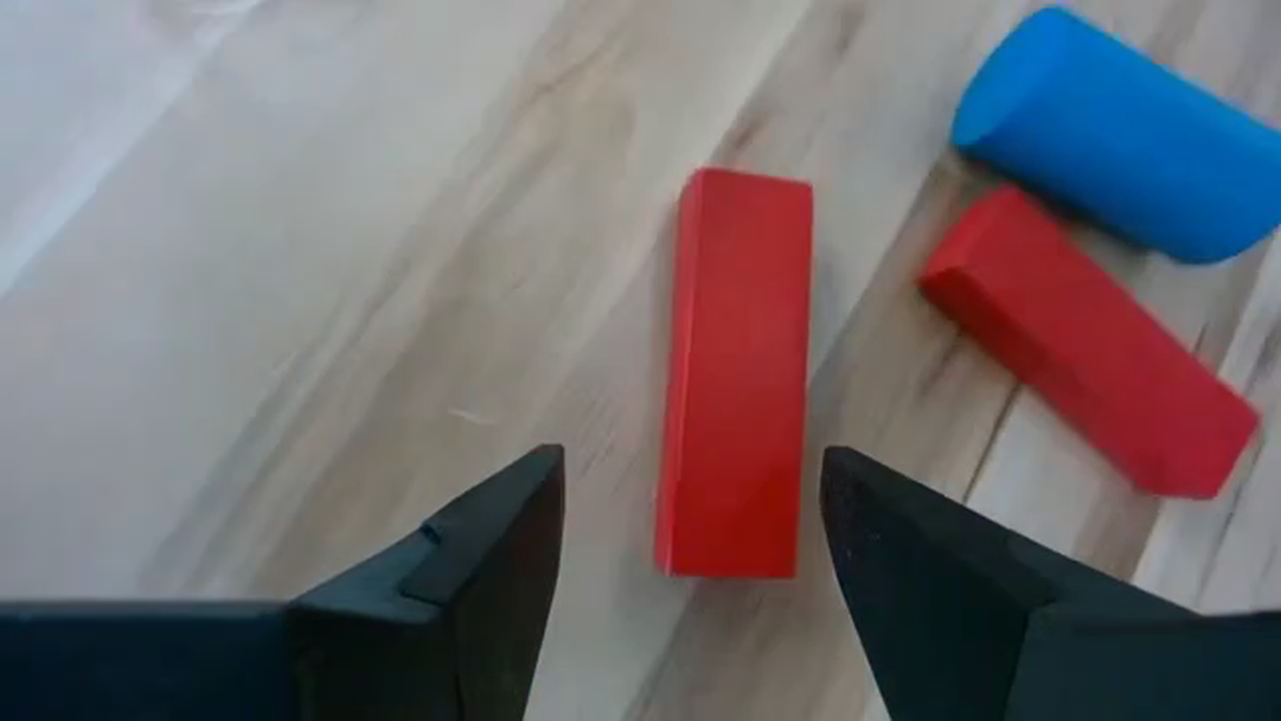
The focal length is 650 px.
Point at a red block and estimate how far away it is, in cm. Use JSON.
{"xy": [741, 309], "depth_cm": 12.2}
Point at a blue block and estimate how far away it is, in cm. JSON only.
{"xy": [1083, 119], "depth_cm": 13.0}
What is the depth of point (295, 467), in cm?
11.8
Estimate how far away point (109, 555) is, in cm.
11.1
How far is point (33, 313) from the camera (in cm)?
11.4
